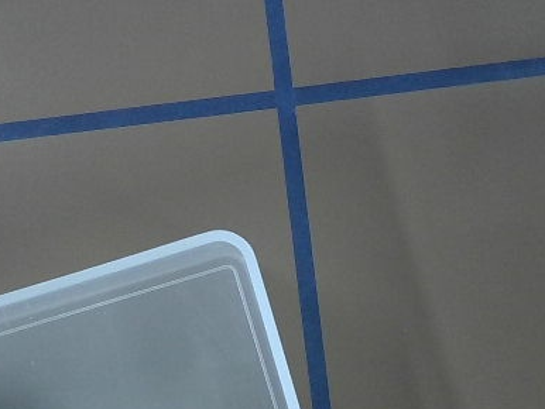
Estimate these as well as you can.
**Question:** What distance is the surface at (x=161, y=43) from the camera at? In inches, please. Round it.
**Answer:** ~14 in

**Question:** If you measured straight from the surface at (x=161, y=43) to the surface at (x=496, y=202) with a ruler, what would you get? In inches, please. Round it.
**Answer:** ~8 in

**Question:** Depth to the surface at (x=496, y=202), please. In inches, please. Round it.
**Answer:** ~14 in

**Question:** Camera distance of the surface at (x=412, y=246)? In inches, please. Round it.
**Answer:** ~14 in

**Question:** Give the depth of the surface at (x=228, y=326) relative to the camera. In inches, please. Round it.
**Answer:** ~14 in

